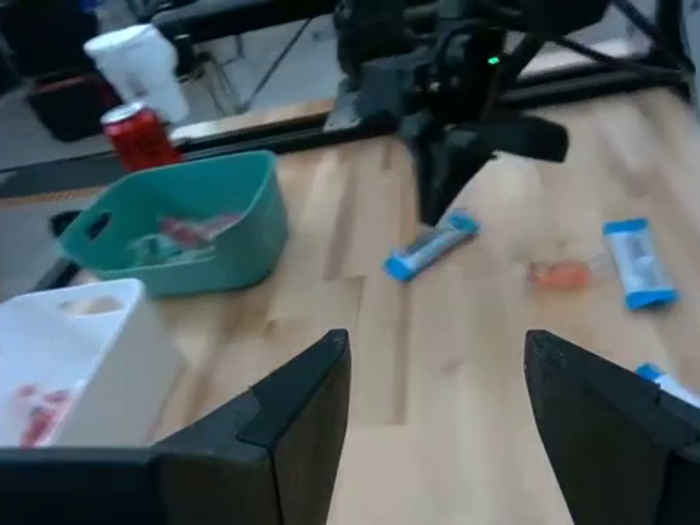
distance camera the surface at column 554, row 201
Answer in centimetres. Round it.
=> 44
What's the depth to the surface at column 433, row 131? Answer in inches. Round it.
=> 14
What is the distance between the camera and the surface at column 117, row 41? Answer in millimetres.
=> 3229
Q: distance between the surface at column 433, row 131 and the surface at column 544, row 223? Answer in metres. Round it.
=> 0.15
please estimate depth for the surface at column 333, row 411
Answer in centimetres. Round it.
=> 9
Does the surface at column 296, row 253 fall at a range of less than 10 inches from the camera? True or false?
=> False
